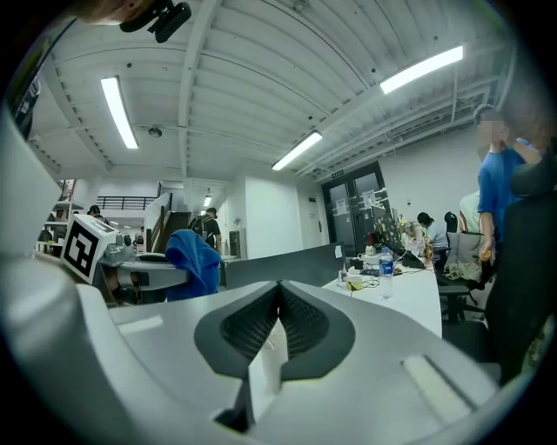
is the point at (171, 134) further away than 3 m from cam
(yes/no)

no

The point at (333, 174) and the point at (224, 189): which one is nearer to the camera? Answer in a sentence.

Between the point at (333, 174) and the point at (224, 189), the one more in the foreground is the point at (333, 174).

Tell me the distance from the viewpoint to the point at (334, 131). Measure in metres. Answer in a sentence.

Along the camera's viewing axis, the point at (334, 131) is 2.13 m out.

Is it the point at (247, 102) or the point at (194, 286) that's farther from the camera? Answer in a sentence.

In this photo, of the point at (247, 102) and the point at (194, 286), the more distant one is the point at (247, 102).

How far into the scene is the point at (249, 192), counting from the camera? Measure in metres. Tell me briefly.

The point at (249, 192) sits 2.66 m from the camera.

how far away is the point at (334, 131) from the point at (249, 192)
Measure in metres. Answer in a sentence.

The real-world distance between the point at (249, 192) and the point at (334, 131) is approximately 2.07 m.

